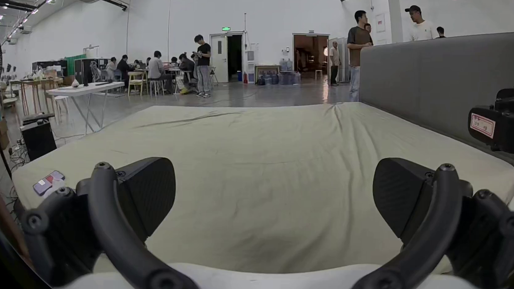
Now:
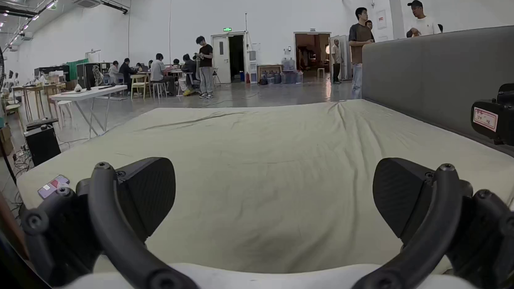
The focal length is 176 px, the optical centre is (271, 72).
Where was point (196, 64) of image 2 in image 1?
[194, 63]
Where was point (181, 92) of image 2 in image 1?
[178, 90]
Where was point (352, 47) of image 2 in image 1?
[351, 49]
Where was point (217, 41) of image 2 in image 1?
[216, 41]
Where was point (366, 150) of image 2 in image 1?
[362, 152]
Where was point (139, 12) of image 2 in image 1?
[138, 9]
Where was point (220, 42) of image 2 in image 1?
[218, 41]
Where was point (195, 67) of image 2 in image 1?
[193, 66]
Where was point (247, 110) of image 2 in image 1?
[244, 110]
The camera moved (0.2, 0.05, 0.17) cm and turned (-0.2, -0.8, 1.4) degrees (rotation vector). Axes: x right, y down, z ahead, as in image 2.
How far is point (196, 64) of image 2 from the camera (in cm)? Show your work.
In image 1: (194, 63)
Lens distortion: too large to triangulate
Estimated depth ≈ 457.3 cm
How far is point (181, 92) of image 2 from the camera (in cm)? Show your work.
In image 1: (178, 90)
Lens distortion: too large to triangulate
Estimated depth ≈ 470.6 cm
